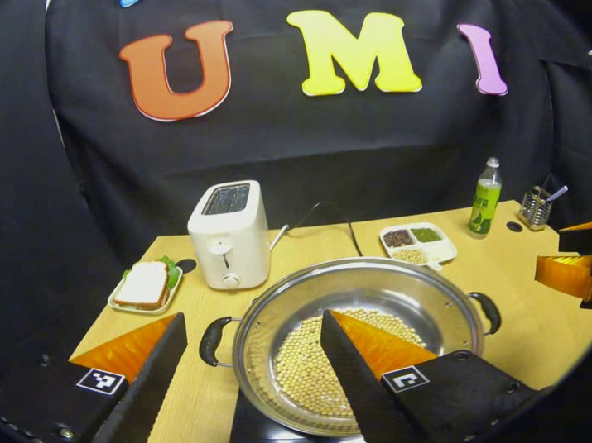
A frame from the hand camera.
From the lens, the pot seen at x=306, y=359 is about 281 mm away.
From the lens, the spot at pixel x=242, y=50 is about 484 mm away.
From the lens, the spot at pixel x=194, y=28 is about 435 mm away.
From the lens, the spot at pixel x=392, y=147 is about 637 mm away.
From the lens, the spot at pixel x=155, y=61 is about 462 mm away.
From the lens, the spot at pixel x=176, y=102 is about 528 mm away.
